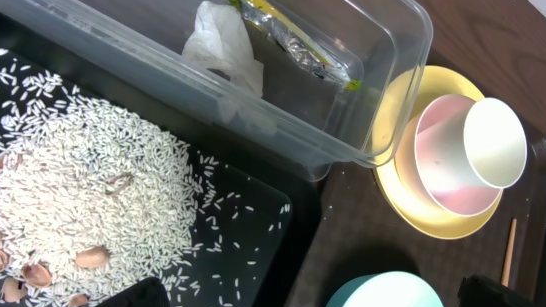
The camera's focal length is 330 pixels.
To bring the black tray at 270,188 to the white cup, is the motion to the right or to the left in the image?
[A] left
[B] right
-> B
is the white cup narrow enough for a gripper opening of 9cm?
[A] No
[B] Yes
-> B
